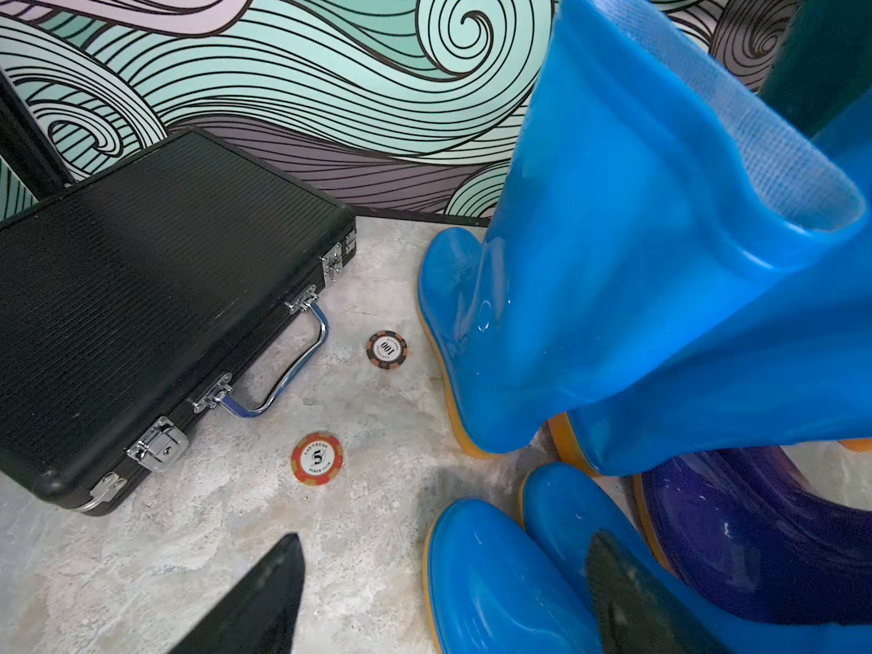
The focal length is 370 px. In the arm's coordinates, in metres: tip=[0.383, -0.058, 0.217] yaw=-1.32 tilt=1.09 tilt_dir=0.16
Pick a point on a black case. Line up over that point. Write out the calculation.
Black case: at (128, 294)
Where the gripper would land: (396, 586)
Error right in the picture: about -0.217 m
Error up in the picture: about 0.167 m
Picture right, in the arm's axes = (cos(yaw), sin(yaw)) = (cos(-1.32), sin(-1.32)) = (0.248, -0.969)
Picture up, in the arm's axes = (-sin(yaw), cos(yaw)) = (0.969, 0.248)
Move = error right * picture right + error up * picture up = -0.217 * (0.248, -0.969) + 0.167 * (0.969, 0.248) = (0.108, 0.252) m
New position = tip + move = (0.383, -0.058) + (0.108, 0.252) = (0.491, 0.194) m
Length of the move = sqrt(0.108^2 + 0.252^2) = 0.274 m
Lined up to begin with (within 0.02 m)? 0.274 >= 0.02, so no
